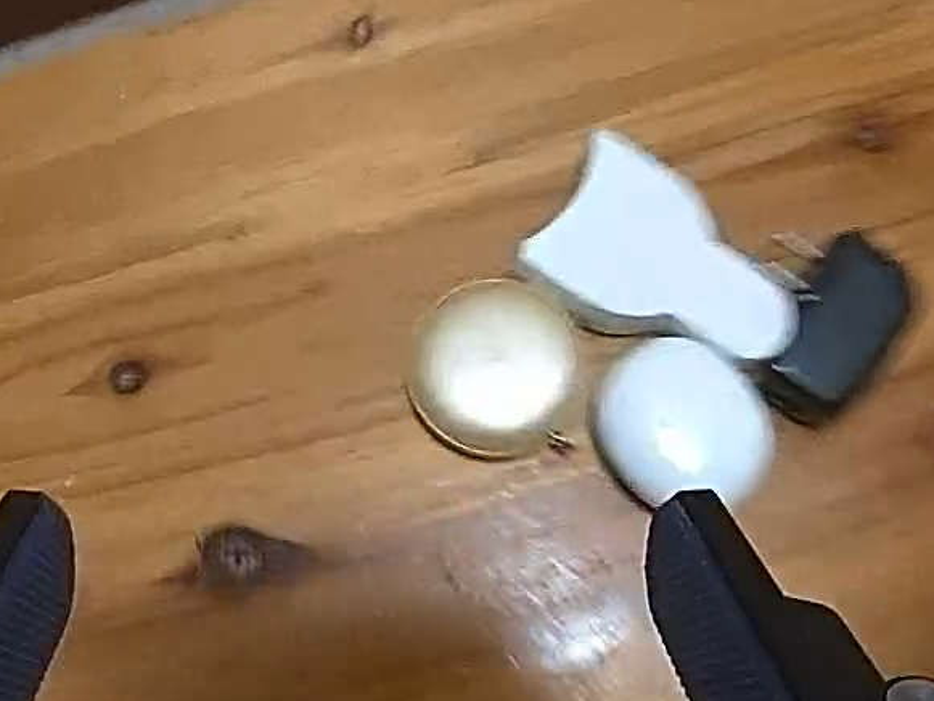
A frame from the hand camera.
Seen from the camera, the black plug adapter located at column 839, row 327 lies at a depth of 27.0 cm.
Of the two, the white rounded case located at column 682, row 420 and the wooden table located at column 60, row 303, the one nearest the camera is the white rounded case.
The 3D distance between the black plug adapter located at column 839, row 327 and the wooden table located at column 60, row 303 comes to 25.0 cm.
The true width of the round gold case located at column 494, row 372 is 5.0 cm.
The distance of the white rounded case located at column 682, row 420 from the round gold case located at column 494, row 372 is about 5.7 cm.
